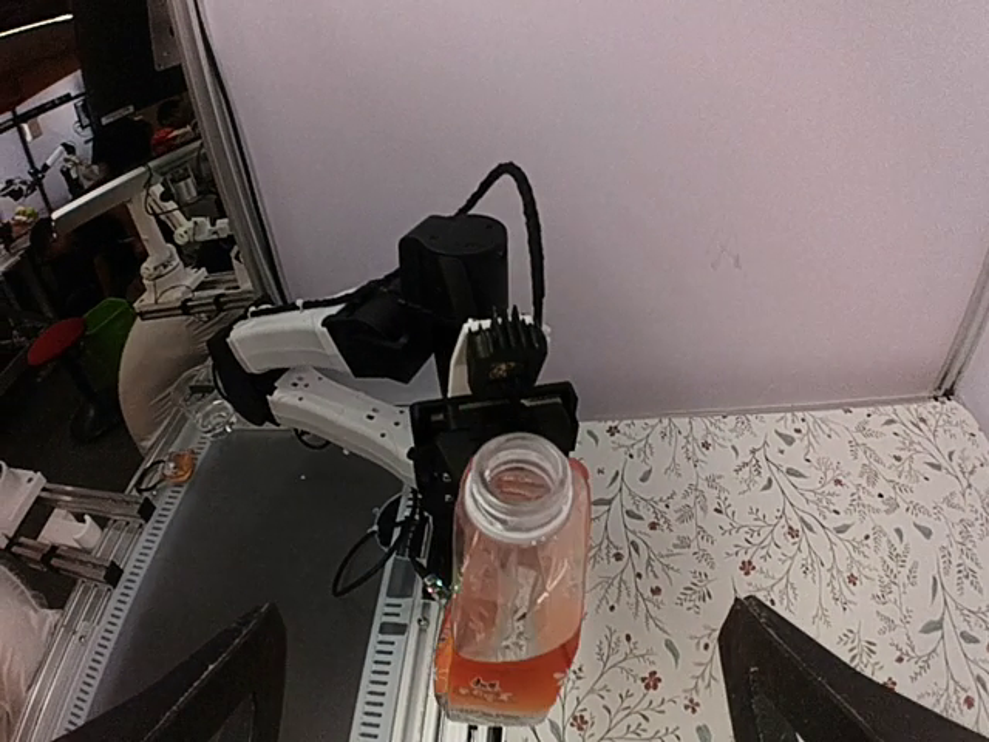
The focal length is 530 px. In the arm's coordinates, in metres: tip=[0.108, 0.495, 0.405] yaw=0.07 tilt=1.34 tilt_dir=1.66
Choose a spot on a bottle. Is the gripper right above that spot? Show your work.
Bottle: pixel (510, 637)
Spot straight below the gripper: below the picture
Gap right in the picture ≈ -0.003 m
Gap up in the picture ≈ 0.022 m
Picture right, in the arm's axes = (cos(yaw), sin(yaw)) = (cos(0.07), sin(0.07)) = (0.998, 0.070)
Picture up, in the arm's axes = (-sin(yaw), cos(yaw)) = (-0.070, 0.998)
Move = gap right · picture right + gap up · picture up = -0.003 · (0.998, 0.070) + 0.022 · (-0.070, 0.998) = (-0.005, 0.022) m
Target = tip + move = (0.108, 0.495) + (-0.005, 0.022) = (0.103, 0.517) m
Distance to move = √((-0.005)² + 0.022²) = 0.023 m
Lined up (within 0.02 m)? 0.023 ≥ 0.02, so no
